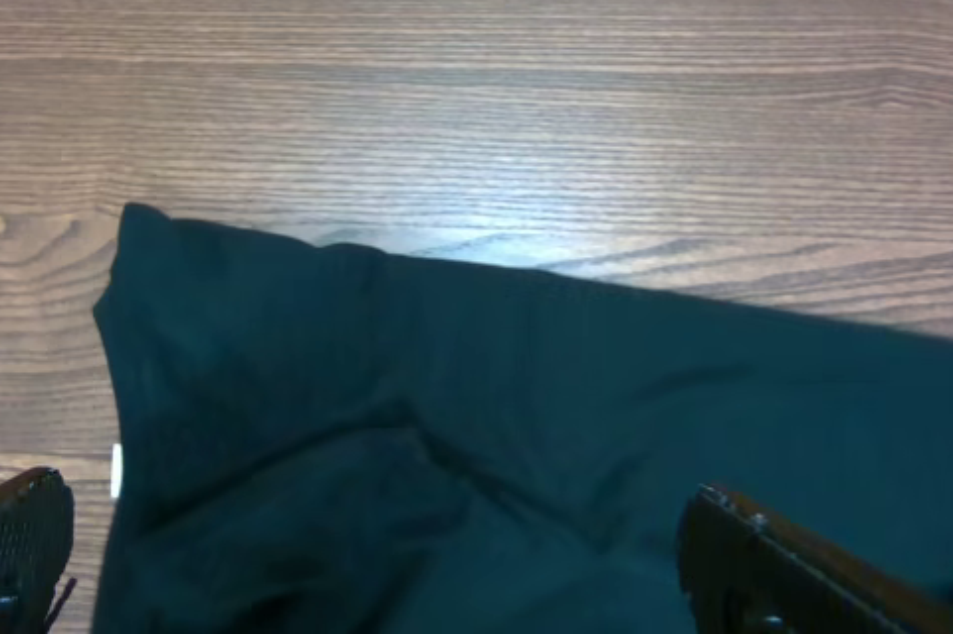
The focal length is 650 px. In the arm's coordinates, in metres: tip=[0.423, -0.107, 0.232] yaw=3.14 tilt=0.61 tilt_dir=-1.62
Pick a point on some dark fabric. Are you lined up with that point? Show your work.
Dark fabric: at (428, 432)
Spot straight below the gripper: (360, 416)
Offset right in the picture ~ 0.035 m
Offset up in the picture ~ -0.008 m
Picture right, in the arm's axes = (cos(yaw), sin(yaw)) = (cos(3.14), sin(3.14)) = (-1.000, 0.002)
Picture up, in the arm's axes = (-sin(yaw), cos(yaw)) = (-0.002, -1.000)
Move = offset right * picture right + offset up * picture up = 0.035 * (-1.000, 0.002) + (-0.008) * (-0.002, -1.000) = (-0.035, 0.008) m
Goal = tip + move = (0.423, -0.107) + (-0.035, 0.008) = (0.388, -0.099) m
Distance to move = sqrt((-0.035)**2 + 0.008**2) = 0.036 m
Lined up (within 0.02 m)? 0.036 >= 0.02, so no
